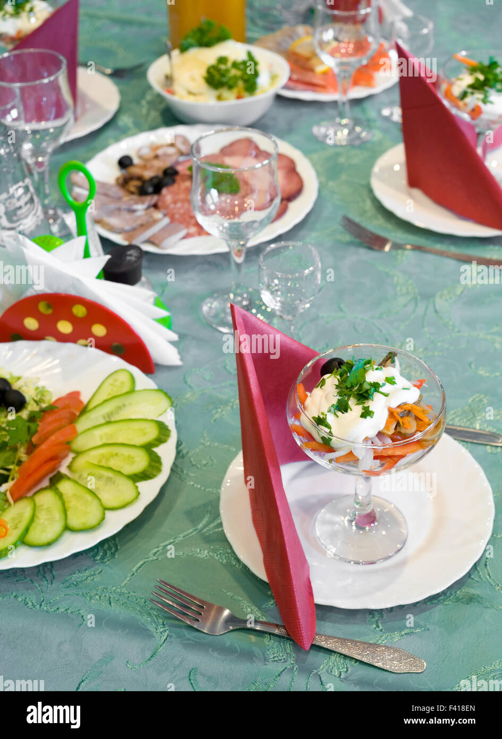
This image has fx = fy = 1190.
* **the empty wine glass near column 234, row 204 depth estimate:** 98.4 cm
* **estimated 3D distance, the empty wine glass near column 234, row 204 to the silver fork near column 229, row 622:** 36.3 cm
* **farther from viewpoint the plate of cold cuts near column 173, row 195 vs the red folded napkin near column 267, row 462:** the plate of cold cuts
